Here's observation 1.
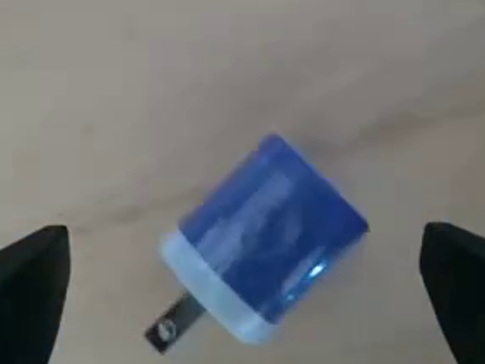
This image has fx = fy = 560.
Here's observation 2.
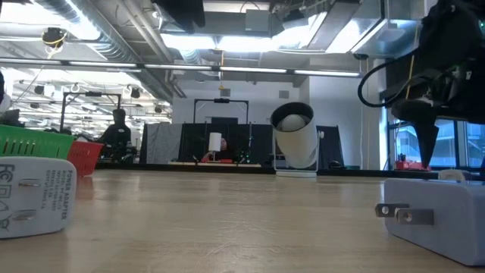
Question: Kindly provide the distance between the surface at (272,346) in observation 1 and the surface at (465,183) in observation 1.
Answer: Roughly 61 mm.

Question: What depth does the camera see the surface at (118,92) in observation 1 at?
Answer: Roughly 140 mm.

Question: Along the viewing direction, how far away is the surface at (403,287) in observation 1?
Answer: Roughly 138 mm.

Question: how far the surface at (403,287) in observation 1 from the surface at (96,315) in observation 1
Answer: Roughly 78 mm.

